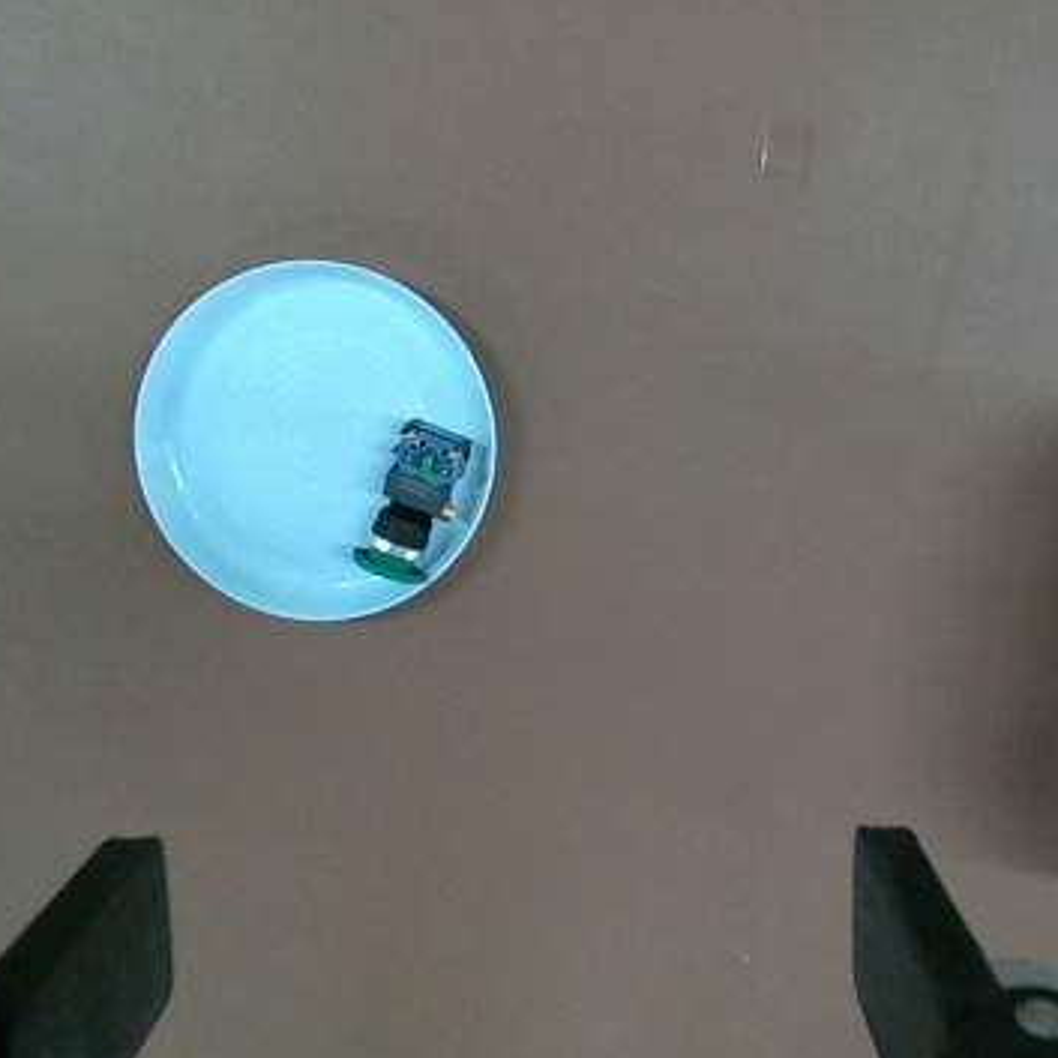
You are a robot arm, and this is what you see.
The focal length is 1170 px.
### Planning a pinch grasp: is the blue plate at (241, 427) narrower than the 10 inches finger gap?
Yep

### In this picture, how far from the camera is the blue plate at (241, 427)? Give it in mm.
Approximately 603 millimeters

